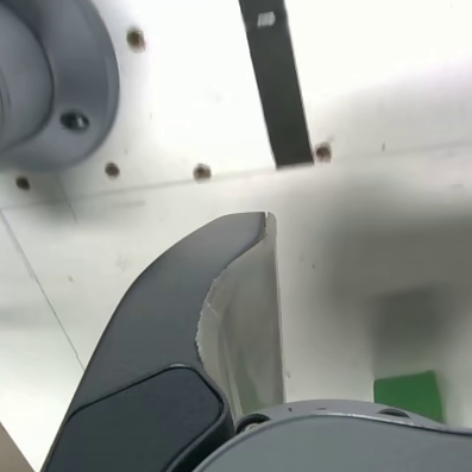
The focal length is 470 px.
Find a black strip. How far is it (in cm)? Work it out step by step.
Position in the image: (285, 134)
Edges: (255, 72), (295, 64)
Apparent size = √((295 - 255)² + (72 - 64)²) = 41 px
Actual size ≈ 1.9 cm
Distance = focal length × actual size / apparent size = 470 × 1.9 / 41 = 21.8 cm
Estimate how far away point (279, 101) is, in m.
0.221
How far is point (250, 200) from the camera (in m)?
0.250
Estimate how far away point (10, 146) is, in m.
0.214
